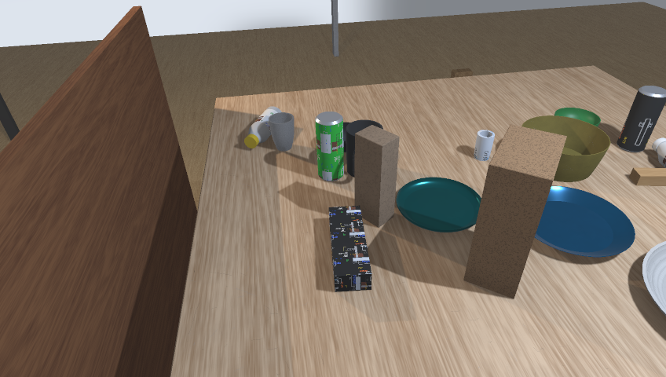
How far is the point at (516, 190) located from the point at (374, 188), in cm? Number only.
24.5
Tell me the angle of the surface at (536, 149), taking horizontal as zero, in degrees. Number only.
0
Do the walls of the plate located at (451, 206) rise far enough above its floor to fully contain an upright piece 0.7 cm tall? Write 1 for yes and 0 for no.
1
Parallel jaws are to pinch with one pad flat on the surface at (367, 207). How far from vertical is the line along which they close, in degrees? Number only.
90
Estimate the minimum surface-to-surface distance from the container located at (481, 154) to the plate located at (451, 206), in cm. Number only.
11.9
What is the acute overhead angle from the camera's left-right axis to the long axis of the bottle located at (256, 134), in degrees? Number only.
74
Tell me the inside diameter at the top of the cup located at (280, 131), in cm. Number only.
4.9
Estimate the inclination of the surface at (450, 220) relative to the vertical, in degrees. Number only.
90
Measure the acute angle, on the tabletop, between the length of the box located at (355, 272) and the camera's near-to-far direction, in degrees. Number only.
2
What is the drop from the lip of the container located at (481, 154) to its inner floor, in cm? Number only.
5.1
